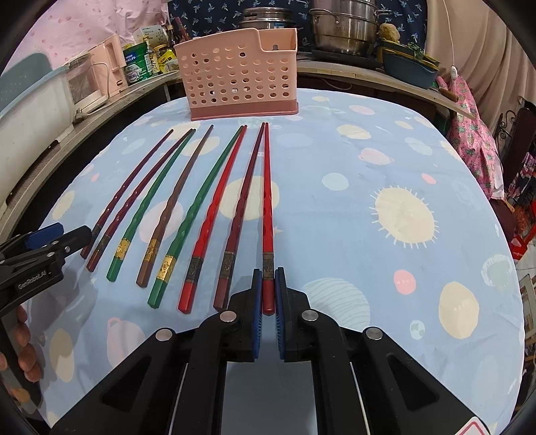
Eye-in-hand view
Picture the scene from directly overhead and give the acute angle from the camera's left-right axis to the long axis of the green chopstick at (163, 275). 69°
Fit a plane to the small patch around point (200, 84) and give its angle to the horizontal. 89°
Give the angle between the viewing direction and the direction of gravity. 40°
